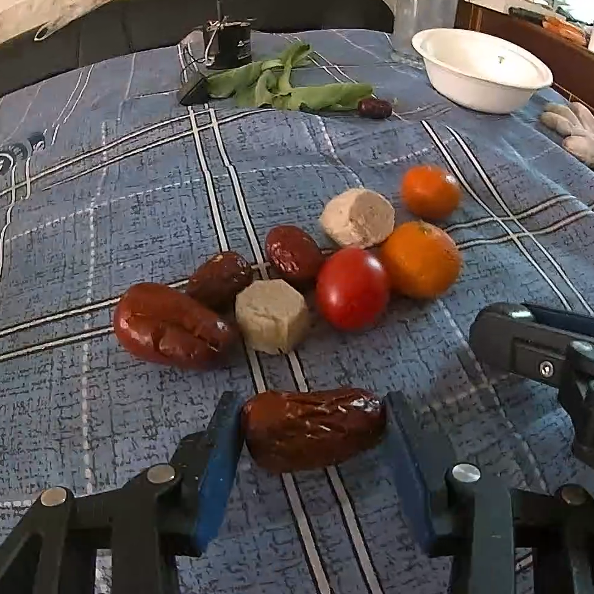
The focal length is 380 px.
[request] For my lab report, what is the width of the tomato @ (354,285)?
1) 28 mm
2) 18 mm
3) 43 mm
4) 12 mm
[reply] 1
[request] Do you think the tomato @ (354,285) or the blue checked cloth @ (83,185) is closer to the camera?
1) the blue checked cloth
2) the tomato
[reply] 2
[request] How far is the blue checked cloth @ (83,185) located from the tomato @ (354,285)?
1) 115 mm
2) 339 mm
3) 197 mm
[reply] 3
